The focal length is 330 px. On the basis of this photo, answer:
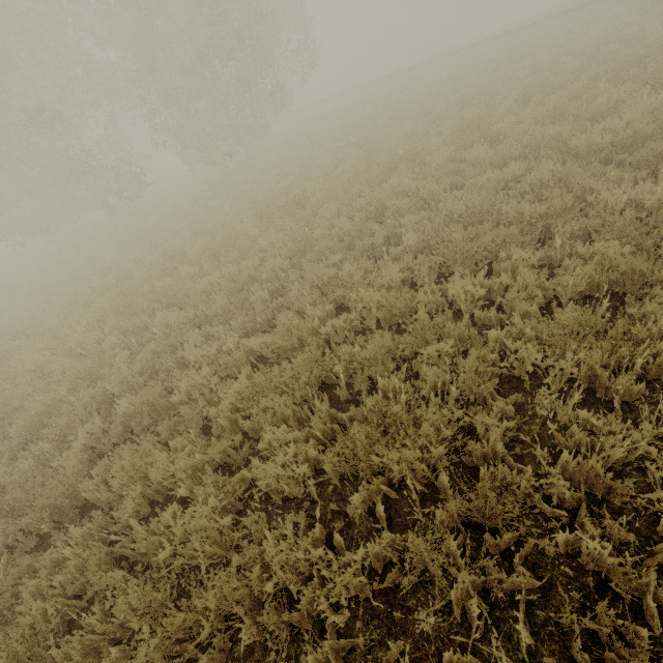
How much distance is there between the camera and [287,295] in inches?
242

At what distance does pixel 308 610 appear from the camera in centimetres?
258

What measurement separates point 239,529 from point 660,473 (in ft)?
11.7

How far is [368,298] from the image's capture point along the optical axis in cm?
481

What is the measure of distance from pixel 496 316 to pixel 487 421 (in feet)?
6.02

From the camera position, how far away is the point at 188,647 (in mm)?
2480

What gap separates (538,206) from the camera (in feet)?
16.8

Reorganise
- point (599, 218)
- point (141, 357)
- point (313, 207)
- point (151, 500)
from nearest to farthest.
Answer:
1. point (151, 500)
2. point (599, 218)
3. point (141, 357)
4. point (313, 207)

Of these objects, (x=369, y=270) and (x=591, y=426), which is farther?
(x=369, y=270)

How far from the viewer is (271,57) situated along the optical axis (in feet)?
66.6

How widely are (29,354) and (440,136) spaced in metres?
13.7

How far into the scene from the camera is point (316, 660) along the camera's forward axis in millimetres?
2283

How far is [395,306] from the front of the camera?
4973mm

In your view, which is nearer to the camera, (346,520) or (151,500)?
(346,520)

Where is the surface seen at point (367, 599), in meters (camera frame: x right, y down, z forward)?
(0.29, 2.14, 2.65)

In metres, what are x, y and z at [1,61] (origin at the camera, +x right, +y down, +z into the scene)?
(-14.31, -11.70, 14.38)

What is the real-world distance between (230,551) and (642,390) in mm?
4104

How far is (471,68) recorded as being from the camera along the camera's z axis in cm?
1873

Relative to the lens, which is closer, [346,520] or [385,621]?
[385,621]

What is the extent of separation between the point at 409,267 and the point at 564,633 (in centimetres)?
489

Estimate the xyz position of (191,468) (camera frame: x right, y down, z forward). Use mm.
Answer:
(-1656, 1619, 3910)

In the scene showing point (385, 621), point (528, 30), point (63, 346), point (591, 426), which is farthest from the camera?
point (528, 30)

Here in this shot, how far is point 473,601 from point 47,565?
172 inches
